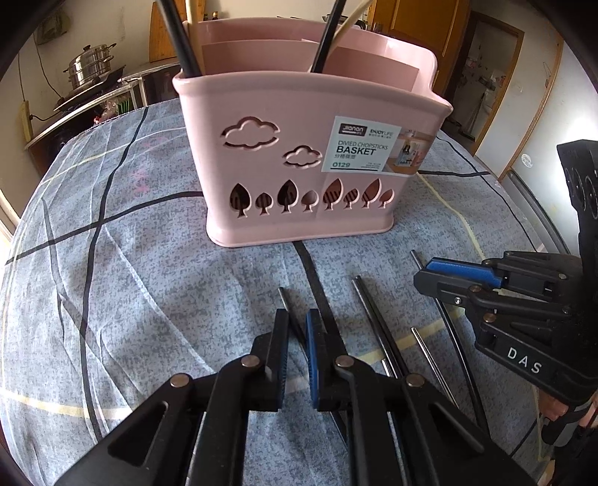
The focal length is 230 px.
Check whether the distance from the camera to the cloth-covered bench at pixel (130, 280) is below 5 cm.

No

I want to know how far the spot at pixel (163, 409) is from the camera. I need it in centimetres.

5.2 cm

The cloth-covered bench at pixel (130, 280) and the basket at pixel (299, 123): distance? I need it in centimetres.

13.8 cm

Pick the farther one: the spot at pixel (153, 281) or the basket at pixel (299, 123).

The spot at pixel (153, 281)

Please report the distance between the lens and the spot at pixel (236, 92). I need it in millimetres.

72 mm

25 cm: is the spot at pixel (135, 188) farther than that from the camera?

No

